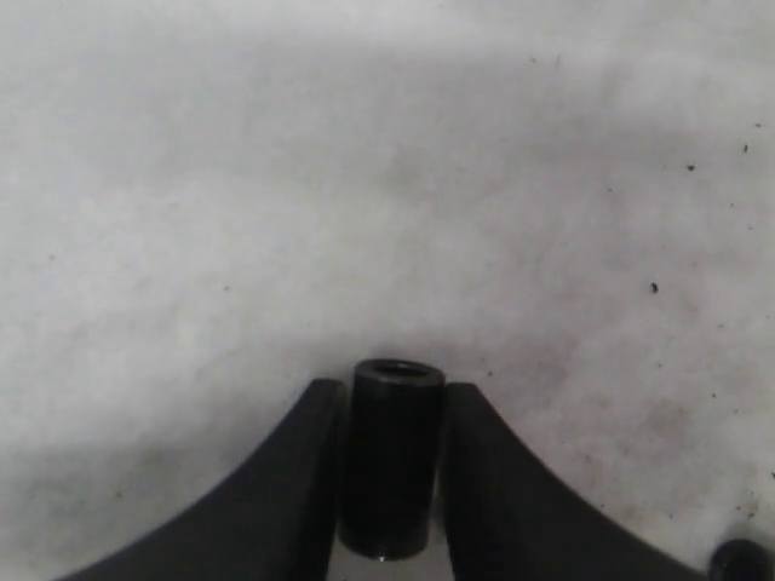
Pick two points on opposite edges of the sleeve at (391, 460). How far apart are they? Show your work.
True size ≈ 1.7 cm
Edges: (344, 455), (436, 465)
Size in pixels = √((436 - 344)² + (465 - 455)²) = 93 px
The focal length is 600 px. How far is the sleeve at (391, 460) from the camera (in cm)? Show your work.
Depth = focal length × true size / size in pixels = 600 × 1.7 / 93 = 11.0 cm
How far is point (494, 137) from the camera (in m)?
0.123
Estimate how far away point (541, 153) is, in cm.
12.5
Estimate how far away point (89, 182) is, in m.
0.108
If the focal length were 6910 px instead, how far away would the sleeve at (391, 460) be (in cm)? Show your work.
Depth = focal length × true size / size in pixels = 6910 × 1.7 / 93 = 126.3 cm
